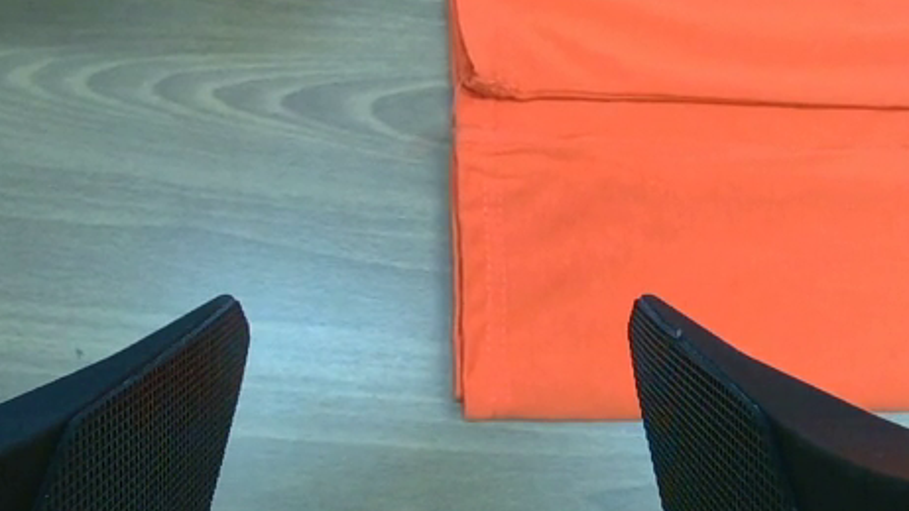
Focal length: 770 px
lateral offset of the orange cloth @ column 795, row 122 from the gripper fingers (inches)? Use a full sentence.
Centering the tool tip on the orange cloth @ column 795, row 122 calls for a sideways translation of 5.9 inches right.
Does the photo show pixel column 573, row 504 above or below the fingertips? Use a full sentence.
In the photo, pixel column 573, row 504 is below the fingertips.
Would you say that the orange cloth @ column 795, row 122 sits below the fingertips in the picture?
No.
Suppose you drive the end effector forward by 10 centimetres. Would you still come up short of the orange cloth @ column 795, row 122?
yes
